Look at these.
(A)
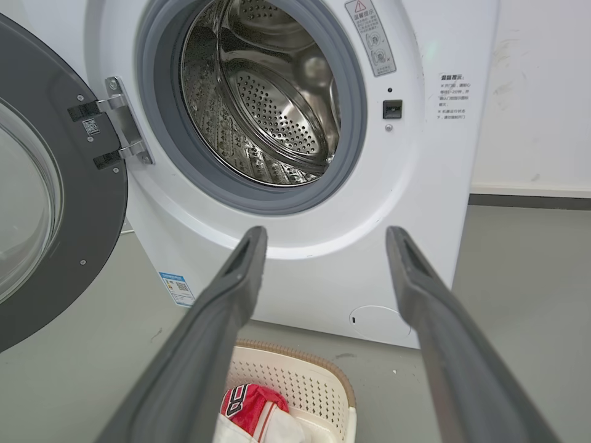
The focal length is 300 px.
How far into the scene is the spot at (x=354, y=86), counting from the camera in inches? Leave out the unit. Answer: 14.1
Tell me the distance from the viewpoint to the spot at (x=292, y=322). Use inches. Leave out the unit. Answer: 25.9
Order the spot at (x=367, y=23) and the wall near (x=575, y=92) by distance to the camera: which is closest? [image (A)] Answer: spot at (x=367, y=23)
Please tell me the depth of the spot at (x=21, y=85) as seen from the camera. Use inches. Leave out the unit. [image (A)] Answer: 15.3
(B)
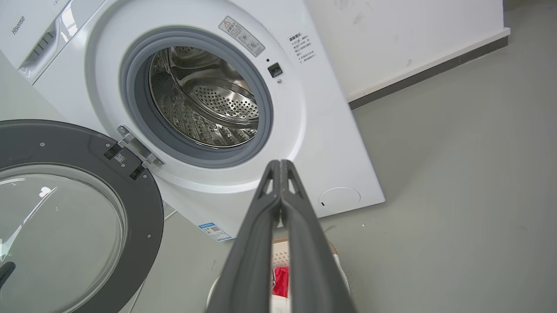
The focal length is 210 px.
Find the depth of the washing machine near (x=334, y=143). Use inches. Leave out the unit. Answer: 19.0
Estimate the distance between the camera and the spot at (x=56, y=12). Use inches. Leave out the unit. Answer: 14.5
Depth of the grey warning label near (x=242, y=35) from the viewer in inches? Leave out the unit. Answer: 14.9
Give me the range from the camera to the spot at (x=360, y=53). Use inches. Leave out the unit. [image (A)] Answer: 13.2
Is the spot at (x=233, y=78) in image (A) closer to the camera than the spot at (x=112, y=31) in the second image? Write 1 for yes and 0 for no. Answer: 0
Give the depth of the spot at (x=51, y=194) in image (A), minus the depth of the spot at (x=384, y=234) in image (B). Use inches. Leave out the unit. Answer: -5.1
